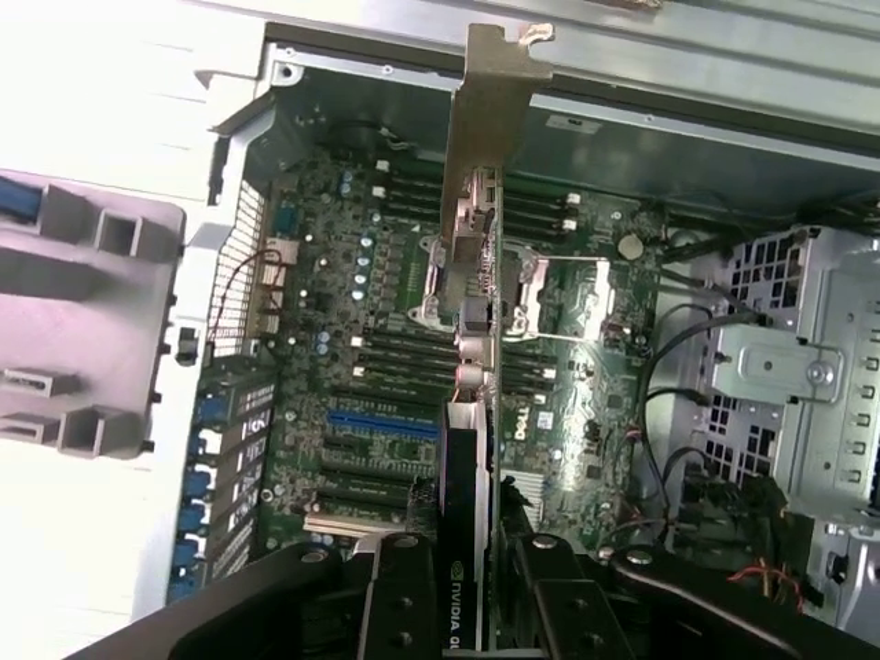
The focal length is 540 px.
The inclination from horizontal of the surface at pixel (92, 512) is 0°.
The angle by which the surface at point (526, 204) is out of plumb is 88°.
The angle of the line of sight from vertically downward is 2°.
